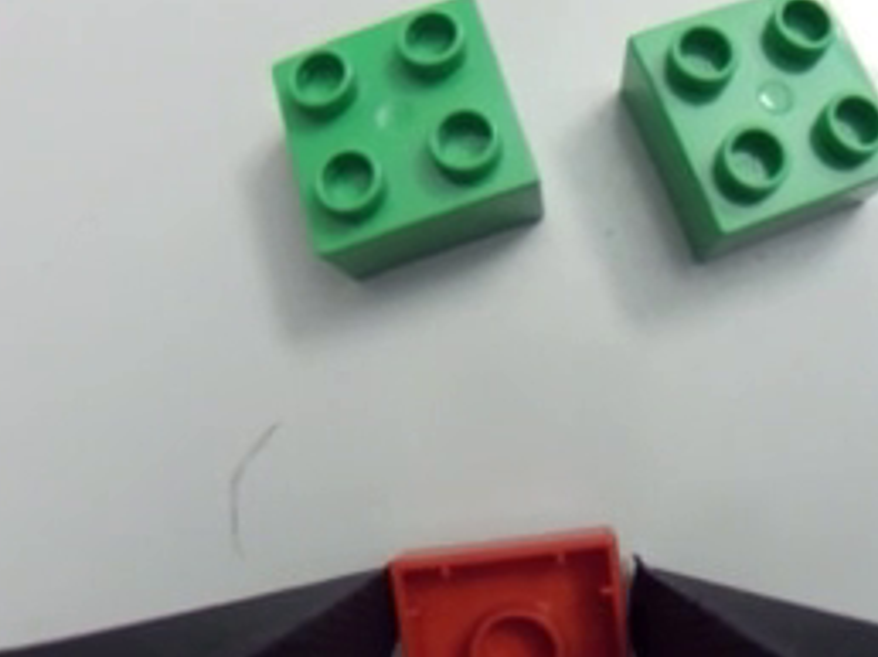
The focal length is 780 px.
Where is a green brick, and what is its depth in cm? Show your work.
Location: (413, 161)
Endpoints: (297, 174), (511, 103)
Span in the image = √((511 − 297)² + (174 − 103)²) = 225 px
Real span ≈ 3.0 cm
Depth = focal length × real span ÷ span in the image = 780 × 3.0 ÷ 225 = 10.4 cm
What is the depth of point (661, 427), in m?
0.114
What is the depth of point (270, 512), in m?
0.119
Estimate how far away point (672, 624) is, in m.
0.111
